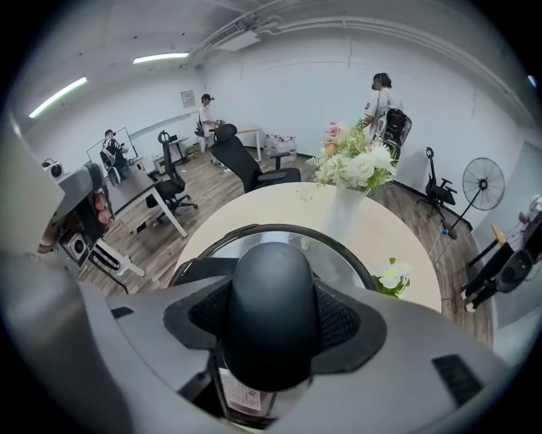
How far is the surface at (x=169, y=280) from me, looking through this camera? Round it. 39 inches
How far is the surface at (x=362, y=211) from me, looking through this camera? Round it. 21 inches
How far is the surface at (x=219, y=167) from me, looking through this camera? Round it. 112 inches
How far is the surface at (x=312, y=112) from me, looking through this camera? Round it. 85 inches
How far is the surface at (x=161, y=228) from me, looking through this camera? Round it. 59 inches
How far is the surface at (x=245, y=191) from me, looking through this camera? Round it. 53 inches
